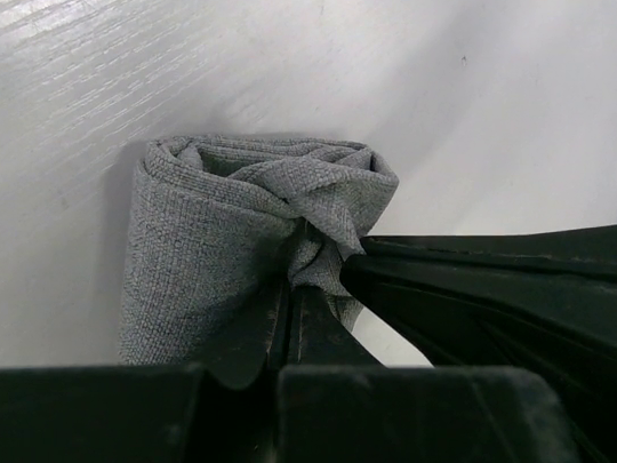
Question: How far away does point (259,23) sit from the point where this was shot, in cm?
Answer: 12.8 cm

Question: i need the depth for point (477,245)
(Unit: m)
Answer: 0.101 m

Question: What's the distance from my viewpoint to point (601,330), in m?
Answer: 0.074 m

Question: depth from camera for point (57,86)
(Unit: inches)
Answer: 4.0 in

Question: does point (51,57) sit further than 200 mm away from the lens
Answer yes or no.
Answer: no

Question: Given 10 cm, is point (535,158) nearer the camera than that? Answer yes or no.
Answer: no

